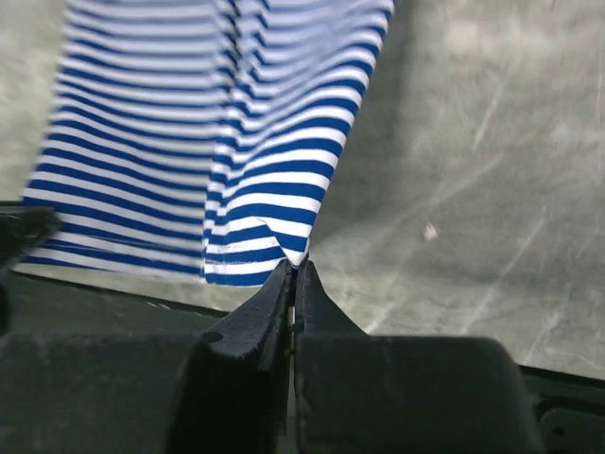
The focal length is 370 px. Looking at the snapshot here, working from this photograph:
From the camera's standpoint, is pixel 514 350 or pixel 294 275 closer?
pixel 294 275

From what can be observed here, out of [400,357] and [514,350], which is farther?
[514,350]

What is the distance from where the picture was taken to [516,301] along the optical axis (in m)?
0.205

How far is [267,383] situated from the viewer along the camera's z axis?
59 millimetres

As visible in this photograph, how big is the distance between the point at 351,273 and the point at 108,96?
0.186m

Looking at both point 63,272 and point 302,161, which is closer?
point 302,161

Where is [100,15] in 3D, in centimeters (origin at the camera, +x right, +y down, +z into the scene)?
(-12.9, -12.9, 22.7)

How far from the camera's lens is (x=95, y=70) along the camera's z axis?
23.0 centimetres

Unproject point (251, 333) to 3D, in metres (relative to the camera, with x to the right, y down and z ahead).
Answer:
(-0.012, 0.023, 0.079)

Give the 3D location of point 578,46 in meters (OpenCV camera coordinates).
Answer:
(0.125, -0.083, 0.171)

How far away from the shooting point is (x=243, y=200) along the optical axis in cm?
18.1

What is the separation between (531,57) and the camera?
177 millimetres

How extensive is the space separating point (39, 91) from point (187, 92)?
125mm

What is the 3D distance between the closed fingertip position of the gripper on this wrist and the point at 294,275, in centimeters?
2.3

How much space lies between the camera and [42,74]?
25.7 centimetres

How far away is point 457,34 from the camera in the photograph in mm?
184

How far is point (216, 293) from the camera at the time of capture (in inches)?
10.19

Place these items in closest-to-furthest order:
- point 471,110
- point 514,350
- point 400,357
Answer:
point 400,357 → point 471,110 → point 514,350

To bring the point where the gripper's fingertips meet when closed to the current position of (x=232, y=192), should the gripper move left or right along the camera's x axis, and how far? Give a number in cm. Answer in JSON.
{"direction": "left", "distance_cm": 3.8}

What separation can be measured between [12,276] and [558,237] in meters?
0.401

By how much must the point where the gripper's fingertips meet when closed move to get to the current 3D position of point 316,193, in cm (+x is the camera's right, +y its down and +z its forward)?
(0.8, -3.1, 0.2)

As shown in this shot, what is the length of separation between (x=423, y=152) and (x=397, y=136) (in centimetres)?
1.6

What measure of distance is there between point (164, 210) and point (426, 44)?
171mm

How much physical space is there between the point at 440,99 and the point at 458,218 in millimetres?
64

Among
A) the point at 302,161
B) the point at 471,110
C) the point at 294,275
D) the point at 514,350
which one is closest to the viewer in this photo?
the point at 294,275

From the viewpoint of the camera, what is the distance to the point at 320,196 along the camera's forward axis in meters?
0.150

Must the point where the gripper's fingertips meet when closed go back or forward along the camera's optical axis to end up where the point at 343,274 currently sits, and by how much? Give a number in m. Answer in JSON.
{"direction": "forward", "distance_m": 0.081}
